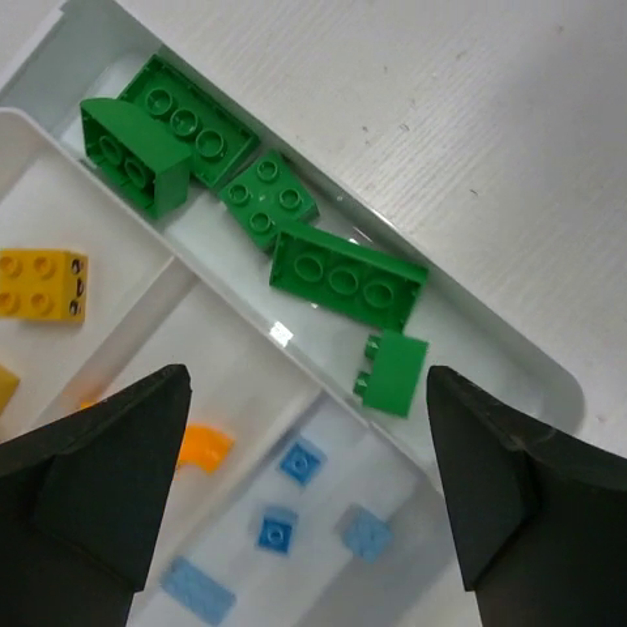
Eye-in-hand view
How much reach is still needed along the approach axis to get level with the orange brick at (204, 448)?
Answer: Looks like 0.017 meters.
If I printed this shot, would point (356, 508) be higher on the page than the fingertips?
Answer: No.
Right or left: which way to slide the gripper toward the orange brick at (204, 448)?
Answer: Should be left.
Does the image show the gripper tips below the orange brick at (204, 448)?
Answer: No.
